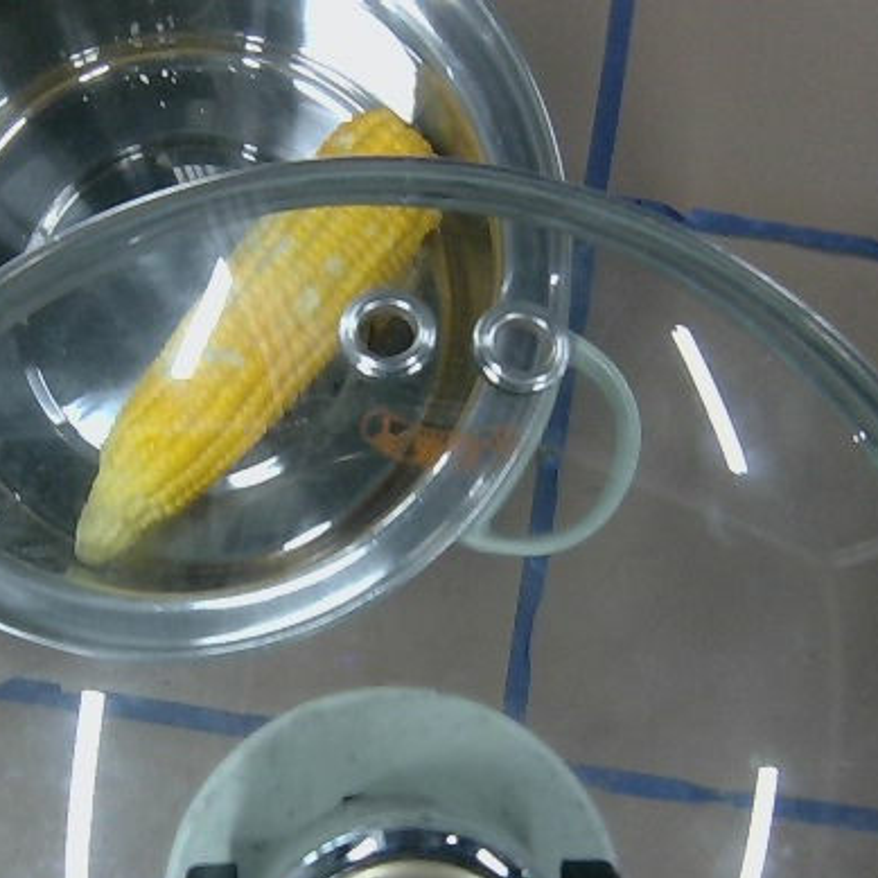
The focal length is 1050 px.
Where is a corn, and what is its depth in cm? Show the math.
Position in the image: (253, 344)
Endpoints: (183, 322), (286, 410)
Size in the image = √((286 − 183)² + (410 − 322)²) = 135 px
True size ≈ 4.3 cm
Distance = focal length × true size / size in the image = 1050 × 4.3 / 135 = 33.4 cm
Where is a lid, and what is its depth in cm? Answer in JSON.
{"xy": [775, 666], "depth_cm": 44.4}
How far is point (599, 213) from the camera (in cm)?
19.6
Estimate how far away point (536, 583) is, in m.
0.44
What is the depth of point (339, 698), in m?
0.17
